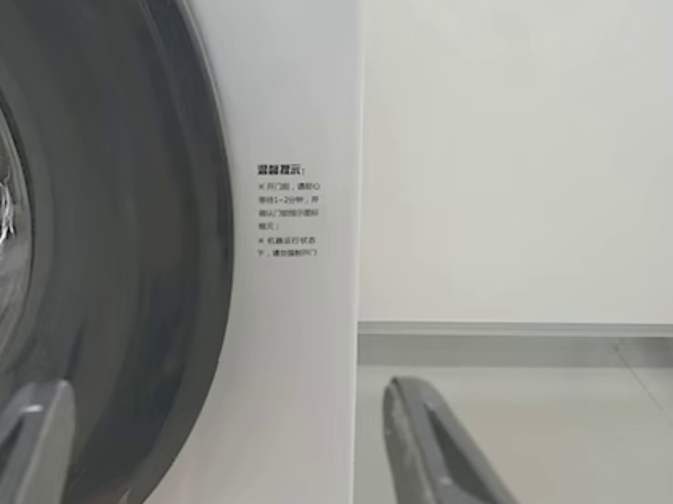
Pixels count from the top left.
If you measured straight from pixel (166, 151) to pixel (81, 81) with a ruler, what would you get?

About 4.5cm

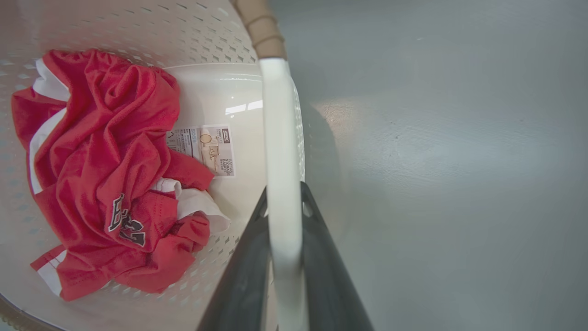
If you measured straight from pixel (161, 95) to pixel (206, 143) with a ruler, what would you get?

About 6.2cm

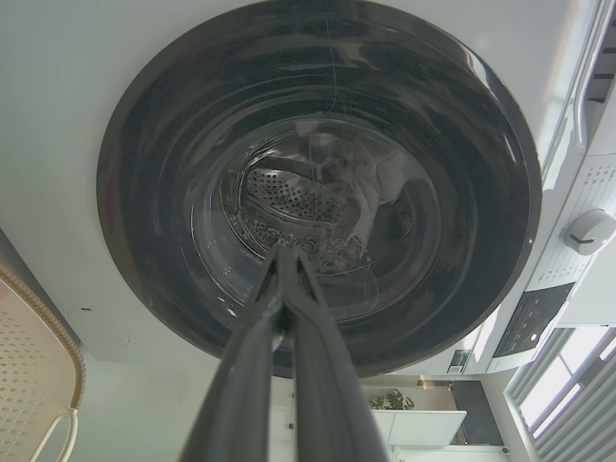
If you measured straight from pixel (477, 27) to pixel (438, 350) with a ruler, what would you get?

About 36.6cm

